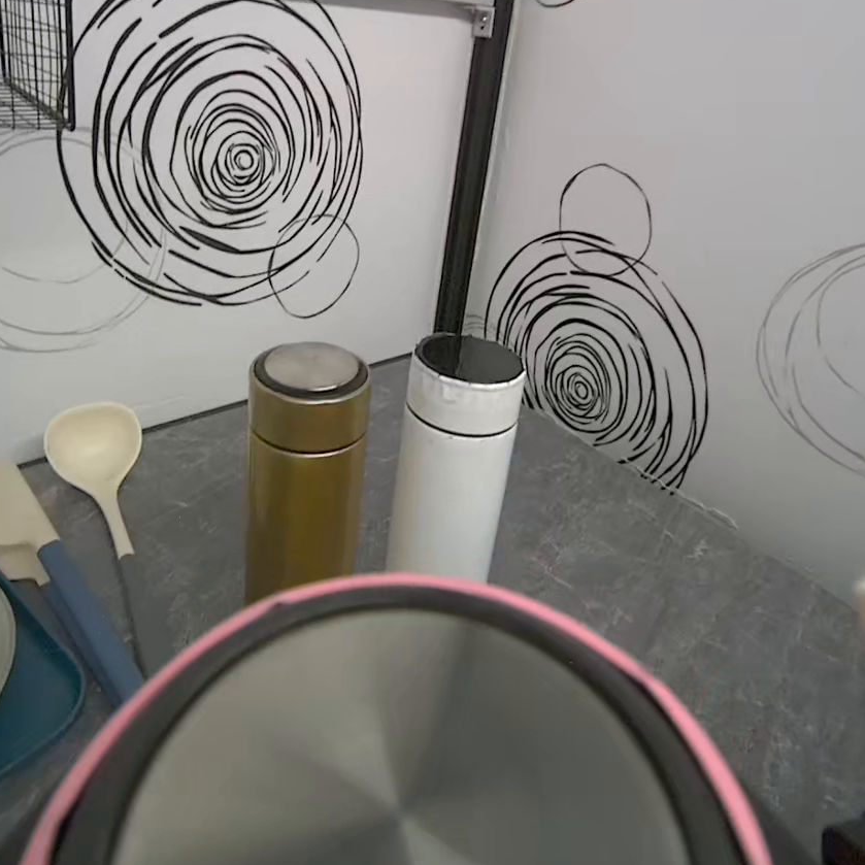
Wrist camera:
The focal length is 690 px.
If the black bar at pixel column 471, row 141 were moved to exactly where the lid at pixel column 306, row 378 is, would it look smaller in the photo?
no

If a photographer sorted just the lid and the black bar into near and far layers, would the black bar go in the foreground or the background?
the background

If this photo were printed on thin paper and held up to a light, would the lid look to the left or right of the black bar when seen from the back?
right

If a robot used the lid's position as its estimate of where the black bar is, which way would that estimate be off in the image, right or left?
left

